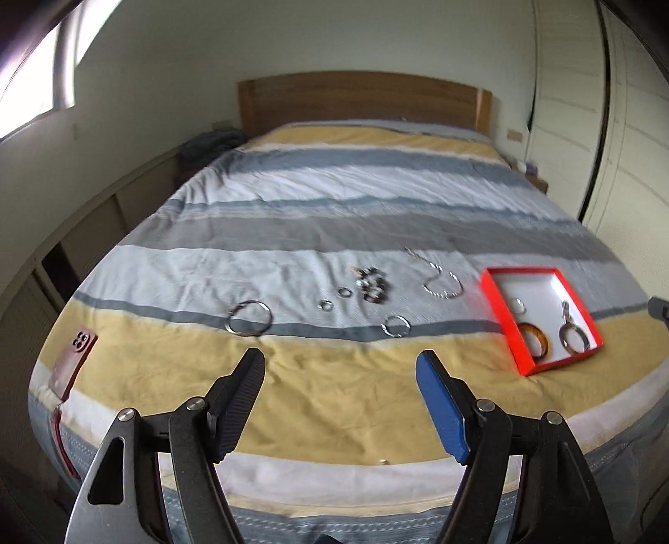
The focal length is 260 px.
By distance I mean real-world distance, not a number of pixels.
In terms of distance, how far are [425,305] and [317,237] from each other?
275 millimetres

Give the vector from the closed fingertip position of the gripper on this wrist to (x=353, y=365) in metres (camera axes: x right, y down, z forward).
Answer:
(0.017, 0.068, 0.185)

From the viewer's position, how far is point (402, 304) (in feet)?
1.28

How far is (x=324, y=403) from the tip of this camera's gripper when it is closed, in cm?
18.0

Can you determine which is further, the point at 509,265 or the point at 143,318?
the point at 509,265

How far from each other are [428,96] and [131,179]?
2.02 metres

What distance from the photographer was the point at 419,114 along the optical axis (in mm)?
1486

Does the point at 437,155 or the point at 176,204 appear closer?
the point at 176,204

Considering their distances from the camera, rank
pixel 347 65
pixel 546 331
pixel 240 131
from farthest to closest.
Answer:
pixel 240 131, pixel 347 65, pixel 546 331

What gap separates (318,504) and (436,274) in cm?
40.2

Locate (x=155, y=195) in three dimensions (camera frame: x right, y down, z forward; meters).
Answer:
(-1.210, -0.582, 1.296)

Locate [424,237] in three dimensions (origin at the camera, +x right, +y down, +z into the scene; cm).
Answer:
(18.4, -10.3, 53.4)

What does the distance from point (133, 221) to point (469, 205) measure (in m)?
1.69

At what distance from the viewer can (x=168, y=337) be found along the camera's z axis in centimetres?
32.6

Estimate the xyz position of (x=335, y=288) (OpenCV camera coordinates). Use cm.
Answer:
(-0.7, 0.7, 42.1)

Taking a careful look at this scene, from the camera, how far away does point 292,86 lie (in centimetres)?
138.6

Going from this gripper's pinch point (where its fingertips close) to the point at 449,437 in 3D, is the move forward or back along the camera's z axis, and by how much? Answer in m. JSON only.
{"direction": "back", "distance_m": 0.060}

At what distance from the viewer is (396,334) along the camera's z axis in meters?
0.35

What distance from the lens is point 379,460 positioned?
8.95 inches

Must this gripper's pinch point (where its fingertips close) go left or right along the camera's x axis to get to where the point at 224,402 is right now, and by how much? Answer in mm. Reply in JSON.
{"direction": "left", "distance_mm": 38}

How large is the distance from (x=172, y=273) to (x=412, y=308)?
1.480 feet

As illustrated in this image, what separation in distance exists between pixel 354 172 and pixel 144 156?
133.5 cm

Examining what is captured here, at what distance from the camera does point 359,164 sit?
0.96 meters

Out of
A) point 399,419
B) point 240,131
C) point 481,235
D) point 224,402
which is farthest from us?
point 240,131

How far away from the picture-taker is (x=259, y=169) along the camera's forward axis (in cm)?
99.2

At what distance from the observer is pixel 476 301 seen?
392 mm

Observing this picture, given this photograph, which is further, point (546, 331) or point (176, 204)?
point (176, 204)
